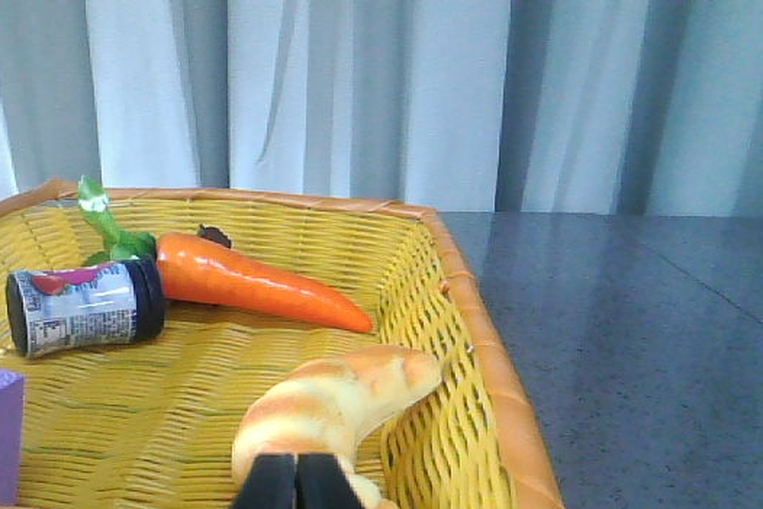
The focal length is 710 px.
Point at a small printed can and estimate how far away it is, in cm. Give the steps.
Position in the image: (106, 303)
Opposite edges: (9, 315), (163, 296)
Span in the image = √((163 - 9)² + (315 - 296)²) = 155 px
Actual span ≈ 8.2 cm
Distance from the camera = focal length × actual span / span in the image = 710 × 8.2 / 155 = 37.6 cm
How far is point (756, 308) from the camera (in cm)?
51.9
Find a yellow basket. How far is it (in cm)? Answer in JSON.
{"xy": [126, 486], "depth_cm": 30.4}
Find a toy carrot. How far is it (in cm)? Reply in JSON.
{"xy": [200, 271], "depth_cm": 42.8}
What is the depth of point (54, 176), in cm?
76.7
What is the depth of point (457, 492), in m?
0.241
